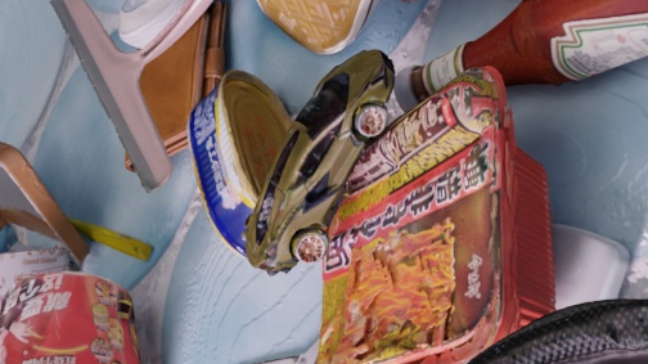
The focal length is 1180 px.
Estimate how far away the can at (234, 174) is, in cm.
86.8
